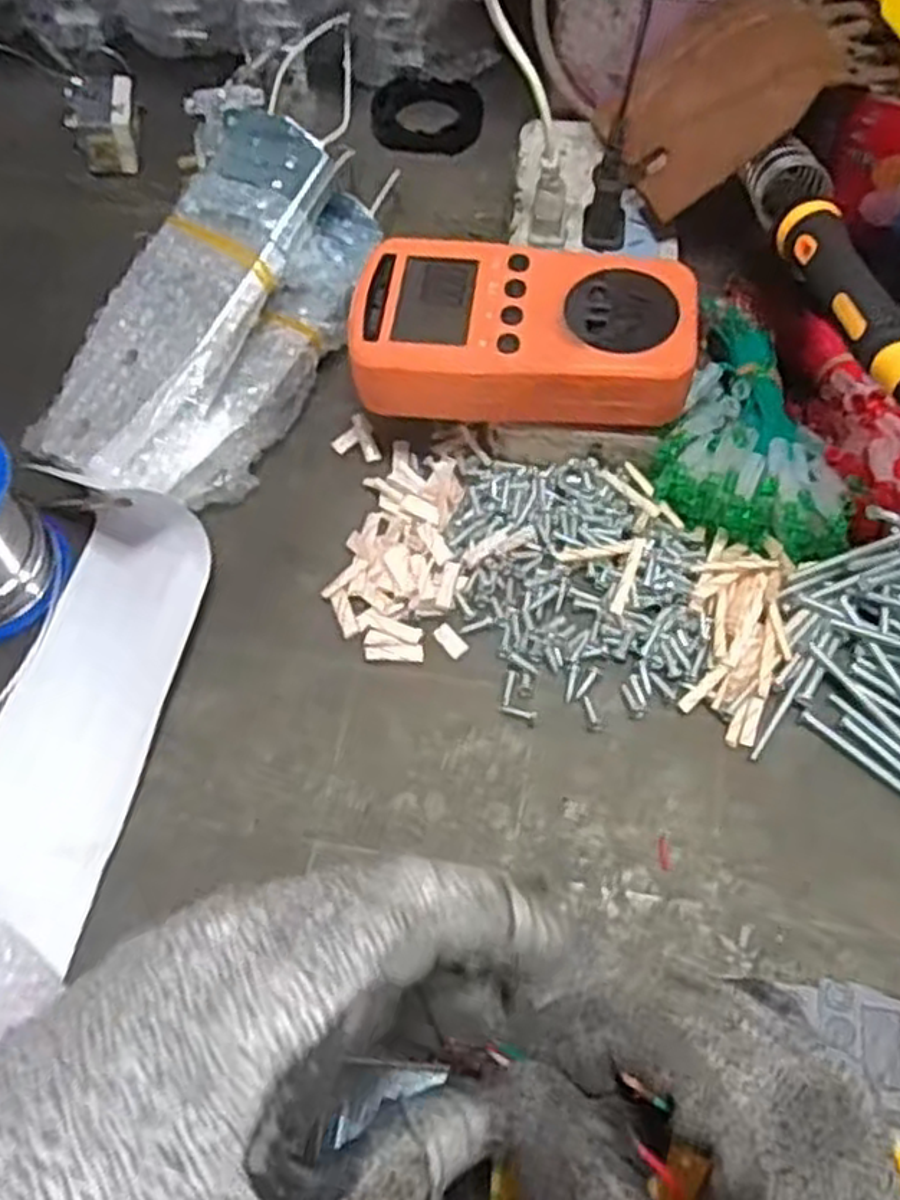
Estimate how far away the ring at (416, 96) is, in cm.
51.2
